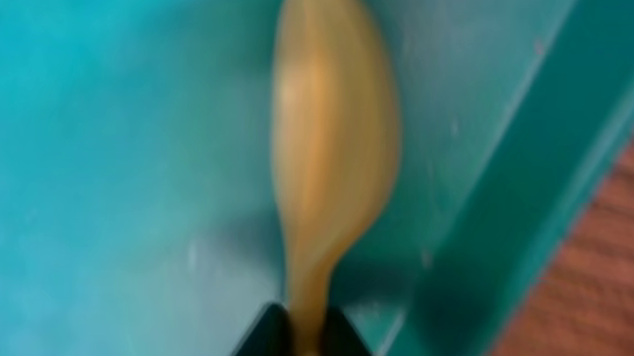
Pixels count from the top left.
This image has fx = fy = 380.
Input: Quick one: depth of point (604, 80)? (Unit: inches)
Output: Maybe 3.1 in.
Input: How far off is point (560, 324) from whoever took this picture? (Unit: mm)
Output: That's 109 mm.
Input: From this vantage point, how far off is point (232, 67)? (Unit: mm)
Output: 90 mm from the camera.
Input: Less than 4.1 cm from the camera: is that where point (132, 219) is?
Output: nope
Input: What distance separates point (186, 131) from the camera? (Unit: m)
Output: It's 0.088 m away.
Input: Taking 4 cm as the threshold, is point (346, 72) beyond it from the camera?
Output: yep
